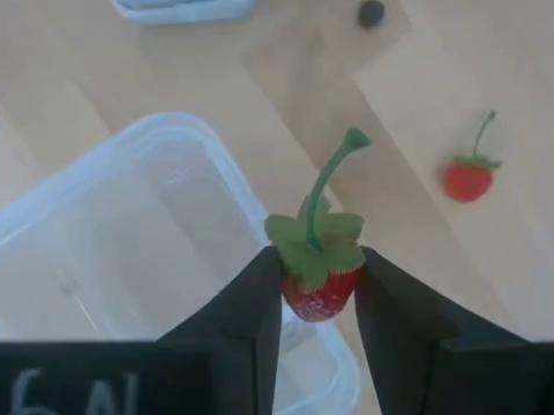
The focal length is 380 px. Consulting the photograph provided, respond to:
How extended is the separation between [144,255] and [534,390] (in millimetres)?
229

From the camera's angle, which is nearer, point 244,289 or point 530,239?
point 244,289

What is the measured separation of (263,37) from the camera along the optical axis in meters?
0.219

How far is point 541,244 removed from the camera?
8.75 inches

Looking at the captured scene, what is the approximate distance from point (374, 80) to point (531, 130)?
0.314ft

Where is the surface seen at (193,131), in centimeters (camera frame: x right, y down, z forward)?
(-5.0, -4.6, 23.0)

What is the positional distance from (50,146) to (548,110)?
29.9cm

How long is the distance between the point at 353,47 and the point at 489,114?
3.45 inches

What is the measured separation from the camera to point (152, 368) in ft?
0.121

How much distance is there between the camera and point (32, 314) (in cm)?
25.4

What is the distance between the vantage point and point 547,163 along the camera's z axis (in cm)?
21.6

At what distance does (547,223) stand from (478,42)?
0.114 metres

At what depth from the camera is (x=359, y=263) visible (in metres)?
0.093

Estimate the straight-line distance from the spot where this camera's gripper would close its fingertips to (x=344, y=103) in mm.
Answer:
140

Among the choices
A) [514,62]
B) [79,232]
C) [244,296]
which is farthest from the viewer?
[79,232]

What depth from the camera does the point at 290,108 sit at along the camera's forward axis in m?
0.224

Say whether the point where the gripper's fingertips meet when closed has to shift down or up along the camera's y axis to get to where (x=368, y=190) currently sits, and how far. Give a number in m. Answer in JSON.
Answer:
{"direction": "up", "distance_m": 0.029}

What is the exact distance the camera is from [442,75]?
0.704 ft

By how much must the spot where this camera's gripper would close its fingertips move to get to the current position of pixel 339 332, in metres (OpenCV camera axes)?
(0.027, 0.061, 0.130)

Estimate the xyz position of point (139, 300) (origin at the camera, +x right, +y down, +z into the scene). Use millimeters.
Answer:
(-88, 60, 246)

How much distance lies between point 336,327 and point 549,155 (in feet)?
0.536

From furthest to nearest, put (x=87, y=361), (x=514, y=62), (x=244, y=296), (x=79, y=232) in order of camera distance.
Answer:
(x=79, y=232) > (x=514, y=62) > (x=244, y=296) > (x=87, y=361)

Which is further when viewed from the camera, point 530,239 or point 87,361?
point 530,239

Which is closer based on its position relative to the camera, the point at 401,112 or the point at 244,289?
the point at 244,289

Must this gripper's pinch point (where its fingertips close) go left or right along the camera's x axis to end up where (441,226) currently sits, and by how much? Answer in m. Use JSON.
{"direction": "right", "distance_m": 0.086}

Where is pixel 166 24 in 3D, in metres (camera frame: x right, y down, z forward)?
(-0.064, -0.106, 0.220)

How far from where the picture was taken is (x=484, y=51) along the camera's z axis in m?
0.211
